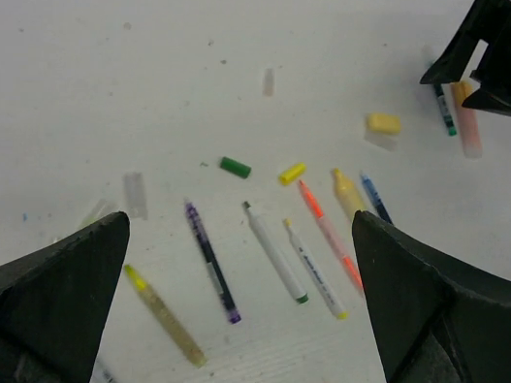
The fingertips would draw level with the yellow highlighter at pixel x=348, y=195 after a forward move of 17 cm.
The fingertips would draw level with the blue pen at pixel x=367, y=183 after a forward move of 19 cm.
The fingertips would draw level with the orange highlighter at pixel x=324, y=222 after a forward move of 13 cm.
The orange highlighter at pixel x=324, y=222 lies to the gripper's right.
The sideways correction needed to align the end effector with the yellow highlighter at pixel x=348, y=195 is 10 cm right.
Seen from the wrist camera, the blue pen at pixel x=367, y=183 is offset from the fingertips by 13 cm right.
